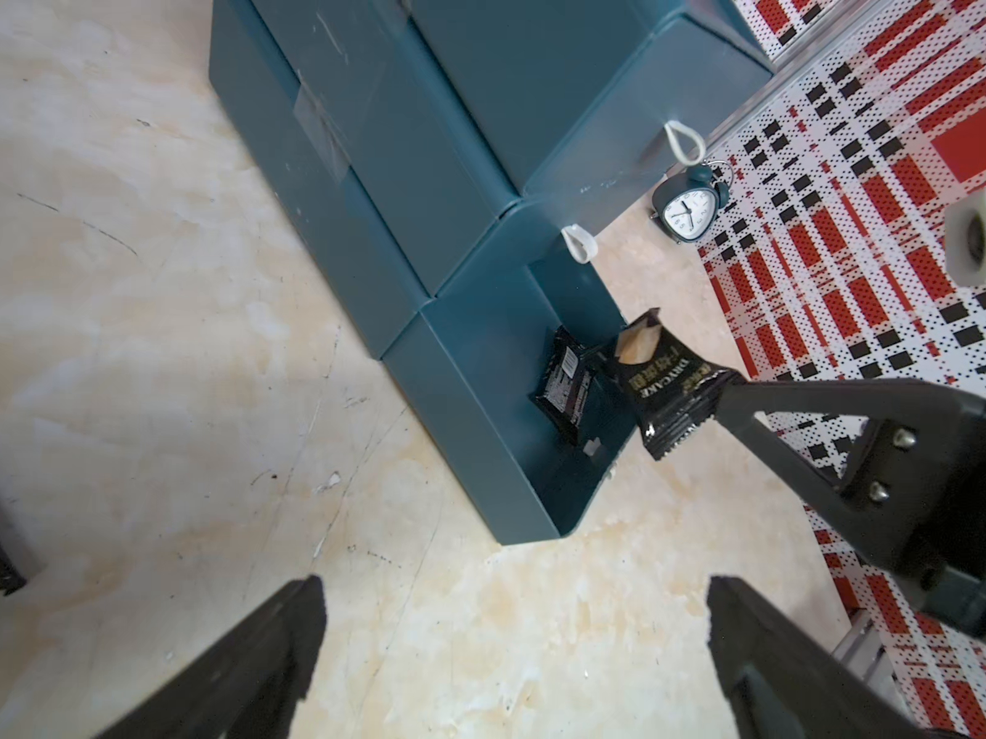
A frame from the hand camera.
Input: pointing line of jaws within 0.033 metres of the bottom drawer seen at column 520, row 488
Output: no
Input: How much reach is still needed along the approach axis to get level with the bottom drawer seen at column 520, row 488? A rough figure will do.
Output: 12 centimetres
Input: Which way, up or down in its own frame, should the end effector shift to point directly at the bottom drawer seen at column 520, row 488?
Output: down
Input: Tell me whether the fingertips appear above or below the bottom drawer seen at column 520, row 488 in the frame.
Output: below
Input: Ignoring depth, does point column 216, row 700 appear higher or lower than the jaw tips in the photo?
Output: lower
